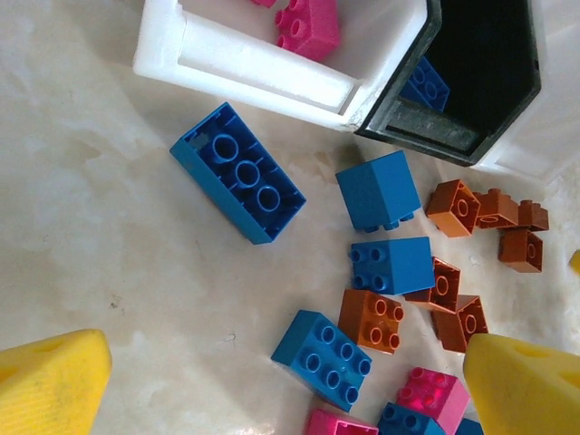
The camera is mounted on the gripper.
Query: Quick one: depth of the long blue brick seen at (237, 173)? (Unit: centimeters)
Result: 17.8
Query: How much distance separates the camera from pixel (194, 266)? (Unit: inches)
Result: 6.8
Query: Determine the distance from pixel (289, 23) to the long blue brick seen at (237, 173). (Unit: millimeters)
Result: 99
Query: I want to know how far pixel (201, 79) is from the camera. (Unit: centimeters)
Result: 15.3
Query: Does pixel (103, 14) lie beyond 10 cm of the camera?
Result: yep
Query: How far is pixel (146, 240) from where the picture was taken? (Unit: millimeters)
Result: 163
